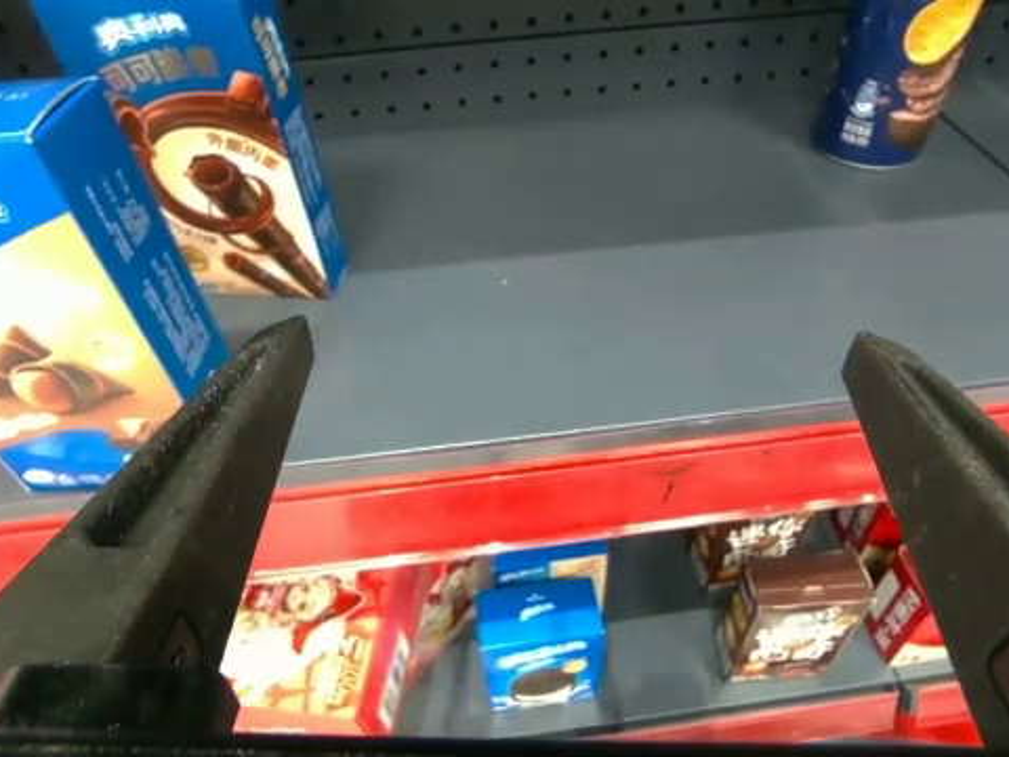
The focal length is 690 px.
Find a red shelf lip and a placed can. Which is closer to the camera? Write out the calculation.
Red shelf lip: pixel (671, 484), depth ≈ 29.8 cm
Placed can: pixel (904, 41), depth ≈ 36.2 cm
Compare the depths: 29.8 < 36.2
Closer to the camera: red shelf lip
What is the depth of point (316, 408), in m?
0.30
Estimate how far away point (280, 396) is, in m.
0.11
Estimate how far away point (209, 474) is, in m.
0.09
